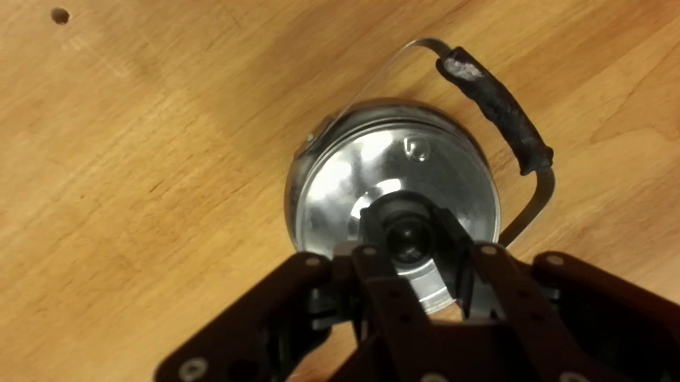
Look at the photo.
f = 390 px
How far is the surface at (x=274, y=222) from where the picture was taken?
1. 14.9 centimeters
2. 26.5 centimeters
2

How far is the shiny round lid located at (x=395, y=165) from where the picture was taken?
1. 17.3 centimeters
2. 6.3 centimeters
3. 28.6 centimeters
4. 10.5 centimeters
1

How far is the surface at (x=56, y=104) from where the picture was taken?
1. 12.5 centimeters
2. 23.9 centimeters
2

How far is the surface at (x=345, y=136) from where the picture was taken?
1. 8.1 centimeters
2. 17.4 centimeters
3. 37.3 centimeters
2

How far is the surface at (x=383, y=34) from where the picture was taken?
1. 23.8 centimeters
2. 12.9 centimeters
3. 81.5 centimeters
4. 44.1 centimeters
1

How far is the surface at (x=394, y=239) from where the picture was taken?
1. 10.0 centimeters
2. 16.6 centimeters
2

